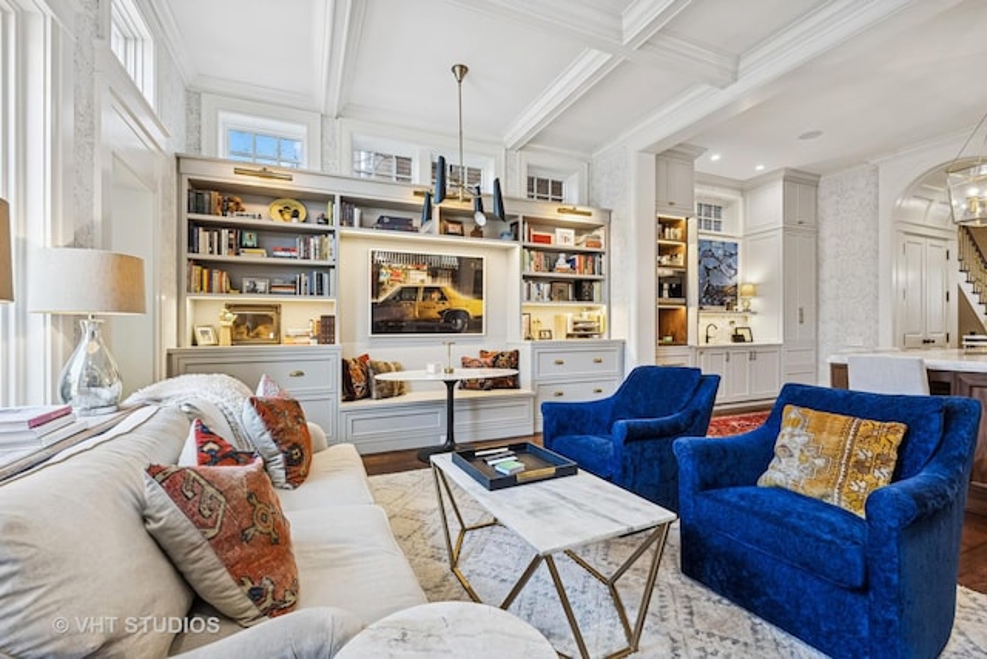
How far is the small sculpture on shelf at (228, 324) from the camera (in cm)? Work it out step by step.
Endpoints: (229, 308), (223, 346)
Physical size ≈ 31.9 cm
Size in the image = √((229 - 223)² + (346 - 308)²) = 38 px
Focal length ≈ 460 px
Distance from the camera = focal length × physical size / size in the image = 460 × 31.9 / 38 = 386.2 cm
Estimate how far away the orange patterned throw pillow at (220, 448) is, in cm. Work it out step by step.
Endpoints: (192, 424), (254, 461)
Physical size ≈ 22.6 cm
Size in the image = √((254 - 192)² + (461 - 424)²) = 72 px
Distance from the camera = focal length × physical size / size in the image = 460 × 22.6 / 72 = 144.4 cm
